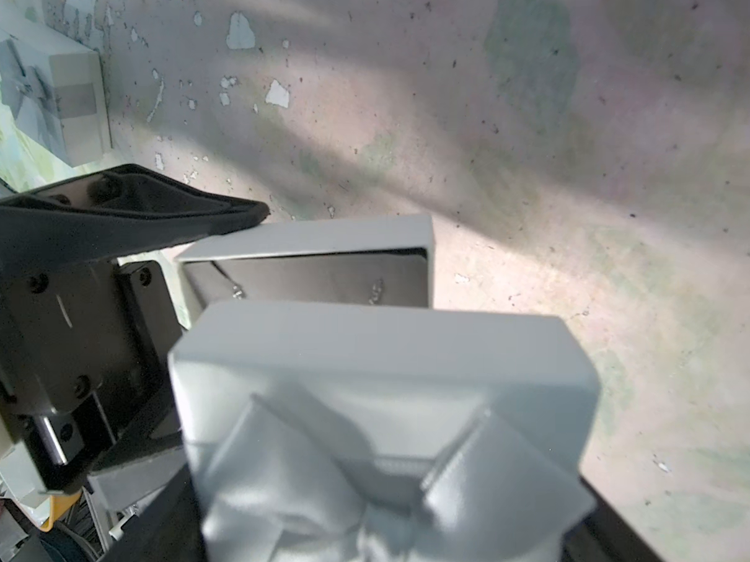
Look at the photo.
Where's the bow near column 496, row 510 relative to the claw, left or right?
right

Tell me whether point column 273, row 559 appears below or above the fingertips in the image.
below

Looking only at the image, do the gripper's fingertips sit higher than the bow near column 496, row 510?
yes

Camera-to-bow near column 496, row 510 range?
around 2.6 in

